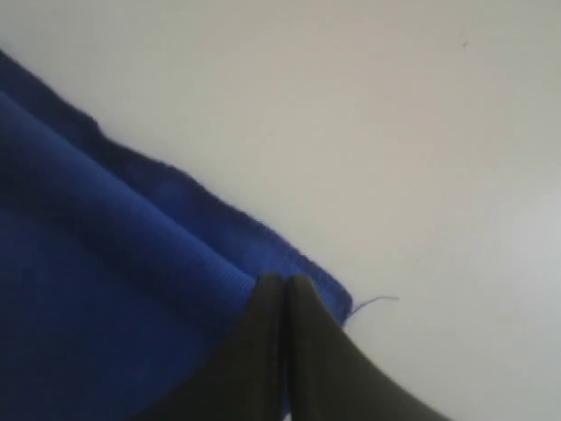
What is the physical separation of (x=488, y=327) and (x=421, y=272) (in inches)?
1.44

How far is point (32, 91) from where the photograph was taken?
0.20 meters

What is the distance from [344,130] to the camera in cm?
21.6

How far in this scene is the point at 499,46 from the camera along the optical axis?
231mm

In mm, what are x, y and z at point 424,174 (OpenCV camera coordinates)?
(69, -17, 214)

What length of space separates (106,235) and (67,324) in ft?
0.12

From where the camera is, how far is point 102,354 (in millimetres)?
178

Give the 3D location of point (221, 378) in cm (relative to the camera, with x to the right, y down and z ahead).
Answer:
(-0.9, 2.7, 7.2)

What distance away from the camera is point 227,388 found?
0.07 m

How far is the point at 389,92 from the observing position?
0.22 m

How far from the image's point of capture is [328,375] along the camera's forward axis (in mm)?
73

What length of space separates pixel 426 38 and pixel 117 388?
217 millimetres

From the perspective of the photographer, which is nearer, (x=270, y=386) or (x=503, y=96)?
(x=270, y=386)

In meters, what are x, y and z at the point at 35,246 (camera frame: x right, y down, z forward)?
(-0.100, 0.015, 0.184)

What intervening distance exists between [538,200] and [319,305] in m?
0.17

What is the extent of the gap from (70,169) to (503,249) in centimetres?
19.4

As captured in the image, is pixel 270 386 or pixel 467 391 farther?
pixel 467 391

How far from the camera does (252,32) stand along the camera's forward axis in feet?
0.74

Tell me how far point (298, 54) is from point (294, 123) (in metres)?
0.04

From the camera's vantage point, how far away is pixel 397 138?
0.711 ft
